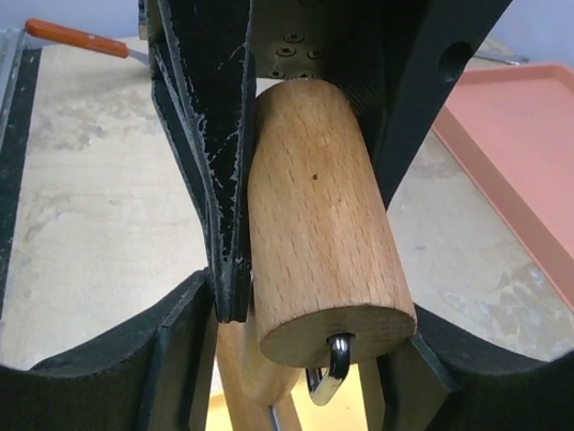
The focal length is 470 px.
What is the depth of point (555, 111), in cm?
59.4
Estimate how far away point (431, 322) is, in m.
0.09
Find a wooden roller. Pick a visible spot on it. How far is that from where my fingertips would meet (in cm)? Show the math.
Where the fingertips would meet: at (286, 265), depth ≈ 14.8 cm
Wooden roller: at (329, 282), depth ≈ 8.0 cm
Ahead = object depth − fingertip depth = 8.0 − 14.8 = -6.8 cm
Right of the fingertips ≈ 0.8 cm
Down from the fingertips ≈ -0.9 cm
Straight-line distance = √(ahead² + right² + down²) = √((-6.8)² + 0.8² + (-0.9)²) = 6.9 cm
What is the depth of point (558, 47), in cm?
66.1
